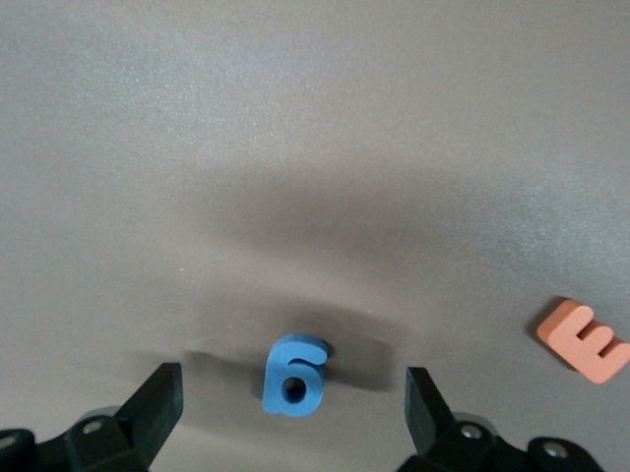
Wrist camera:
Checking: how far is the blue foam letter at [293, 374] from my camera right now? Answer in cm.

14.9

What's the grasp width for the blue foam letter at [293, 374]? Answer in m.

0.023

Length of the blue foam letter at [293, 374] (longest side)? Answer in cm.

3.4

